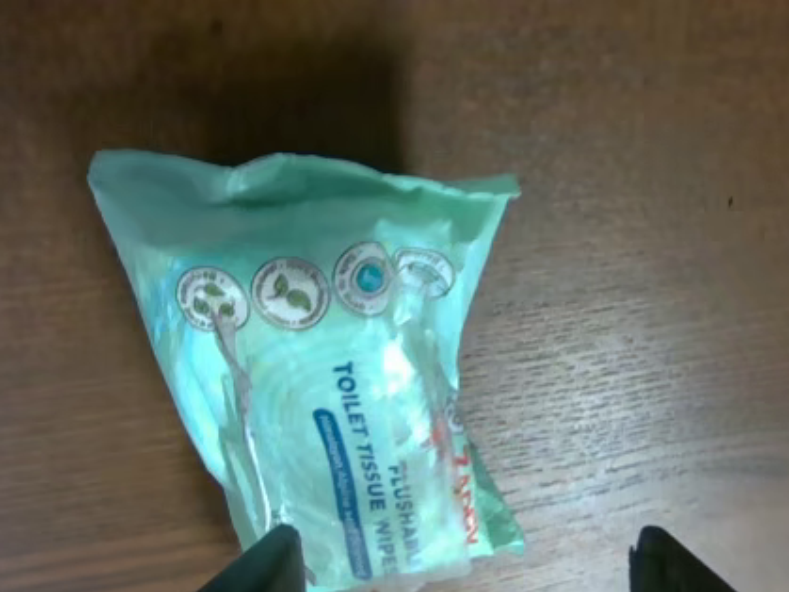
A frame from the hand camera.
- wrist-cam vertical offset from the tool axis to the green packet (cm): 4 up
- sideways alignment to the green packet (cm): 3 left
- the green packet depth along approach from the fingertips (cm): 3
